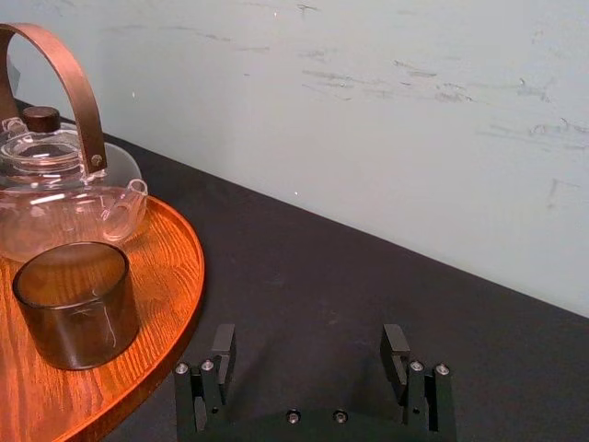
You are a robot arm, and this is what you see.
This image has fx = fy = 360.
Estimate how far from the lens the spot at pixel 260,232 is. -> ~40.5 centimeters
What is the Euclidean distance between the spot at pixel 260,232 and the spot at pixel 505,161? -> ~25.1 centimeters
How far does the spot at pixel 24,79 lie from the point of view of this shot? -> ~66.0 centimeters
